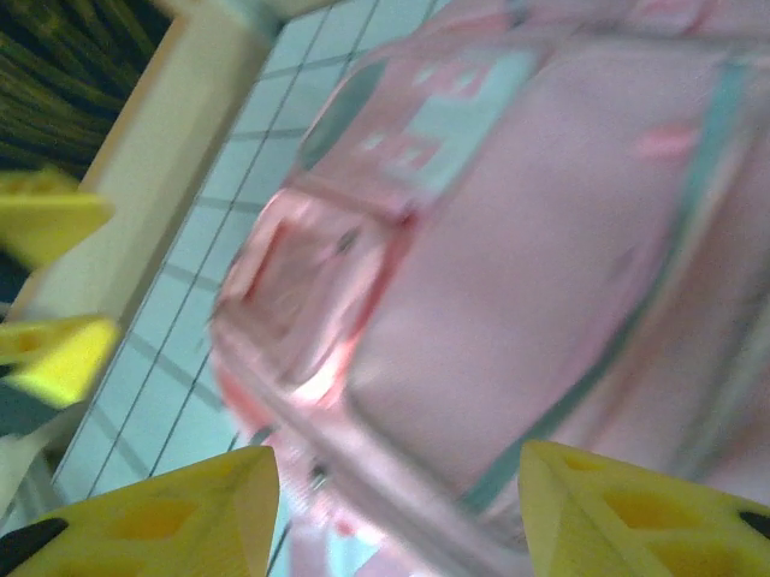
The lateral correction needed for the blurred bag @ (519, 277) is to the right.
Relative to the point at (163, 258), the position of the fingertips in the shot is lower.
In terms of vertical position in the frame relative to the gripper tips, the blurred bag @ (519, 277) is further up.
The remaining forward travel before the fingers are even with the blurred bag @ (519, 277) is 4.6 in.
